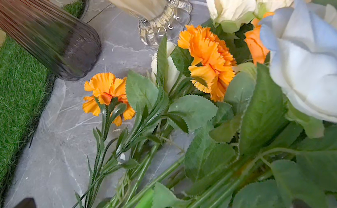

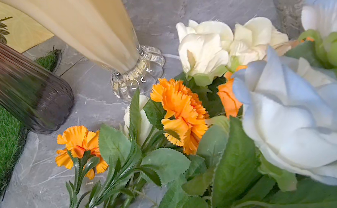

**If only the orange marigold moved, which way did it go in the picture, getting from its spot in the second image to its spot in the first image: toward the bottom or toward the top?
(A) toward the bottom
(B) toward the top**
B

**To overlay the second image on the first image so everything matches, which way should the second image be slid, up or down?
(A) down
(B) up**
B

